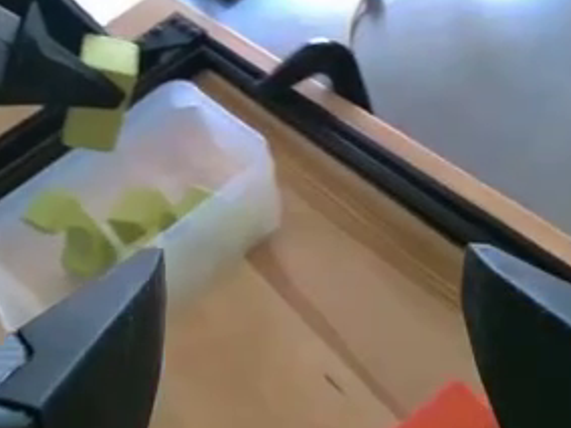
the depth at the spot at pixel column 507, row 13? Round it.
1.9 m
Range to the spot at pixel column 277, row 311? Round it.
0.4 m
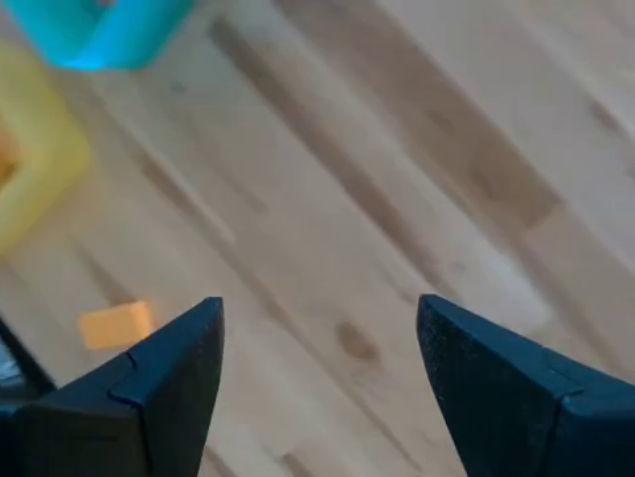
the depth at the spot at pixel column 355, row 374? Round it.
0.3 m
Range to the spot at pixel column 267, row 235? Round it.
0.3 m
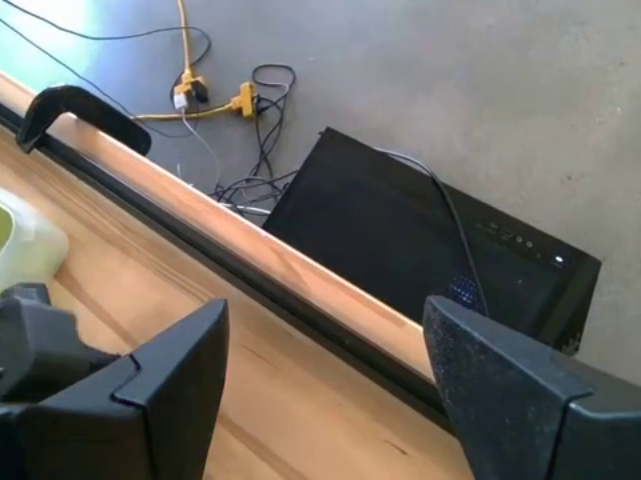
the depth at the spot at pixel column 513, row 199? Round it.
1.2 m
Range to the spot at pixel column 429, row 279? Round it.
0.7 m
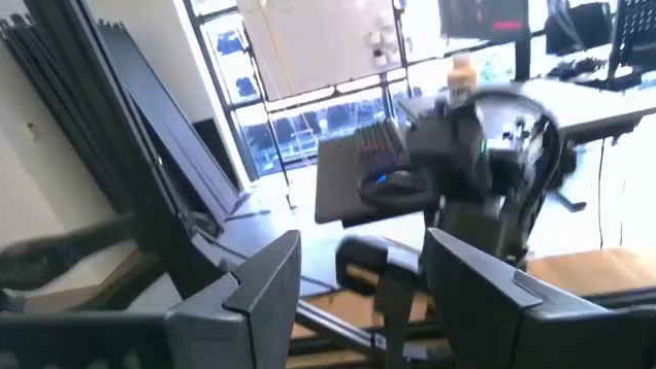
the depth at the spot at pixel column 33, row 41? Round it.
2.0 m
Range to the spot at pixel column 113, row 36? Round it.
2.6 m
